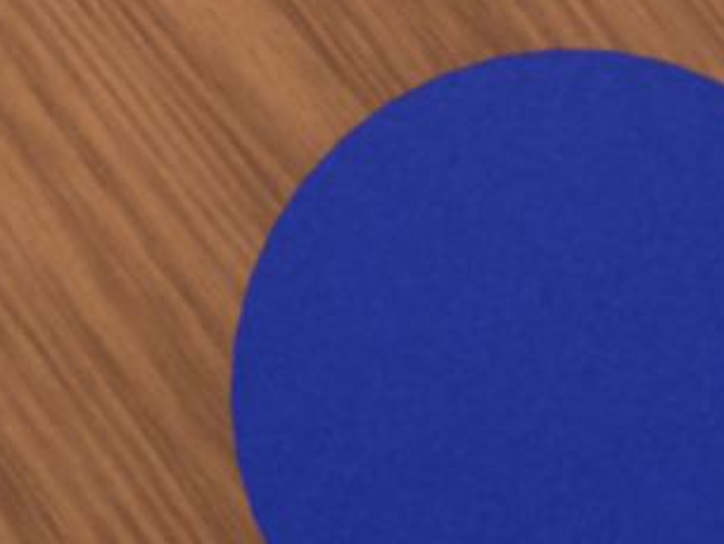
- what is distance of the coaster at column 573, row 395 to the camera
- About 17.4 cm from the camera.
- Distance from the coaster at column 573, row 395 to the point at column 108, row 167?
- 6.9 cm
- Distance from the point at column 523, row 39 to the point at column 233, row 179?
- It's about 4.2 cm.
- Compute the norm of the vector from the point at column 347, row 416 to the point at column 561, row 450.
- ~2.7 cm
- I'm wondering how far the point at column 573, row 469 is from the point at column 236, row 530.
- The distance is about 4.5 cm.
